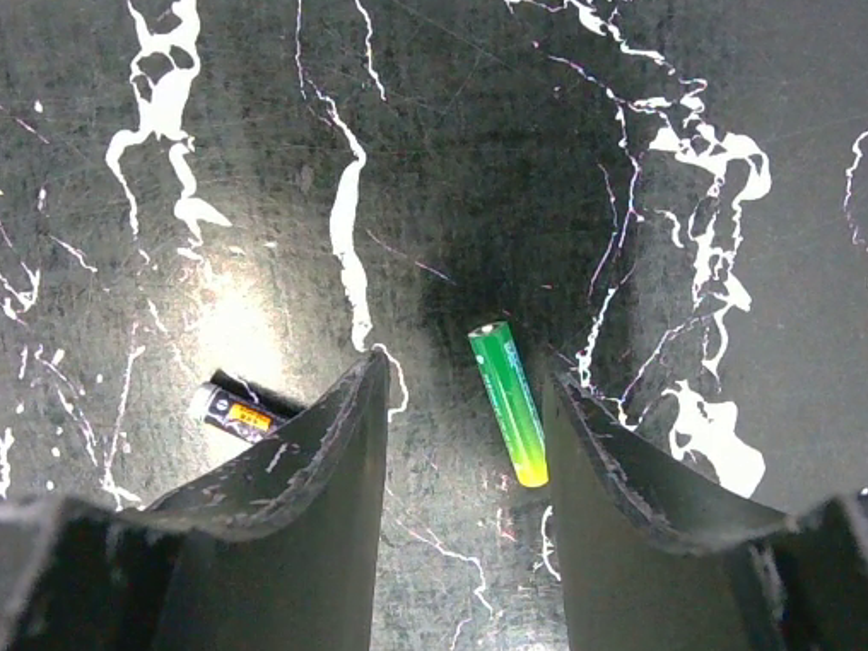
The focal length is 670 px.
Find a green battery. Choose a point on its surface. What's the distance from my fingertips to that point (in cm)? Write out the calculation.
Where the fingertips would meet: pixel (473, 390), depth ≈ 14.9 cm
Green battery: pixel (492, 342), depth ≈ 16.4 cm
Forward = object depth - fingertip depth = 16.4 - 14.9 = 1.5 cm
Right of the fingertips ≈ 0.4 cm
Down from the fingertips ≈ -1.0 cm
Straight-line distance = √(forward² + right² + down²) = √(1.5² + 0.4² + (-1.0)²) = 1.8 cm
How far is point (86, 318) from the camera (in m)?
0.171
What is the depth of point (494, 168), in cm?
16.2
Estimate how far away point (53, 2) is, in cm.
15.3
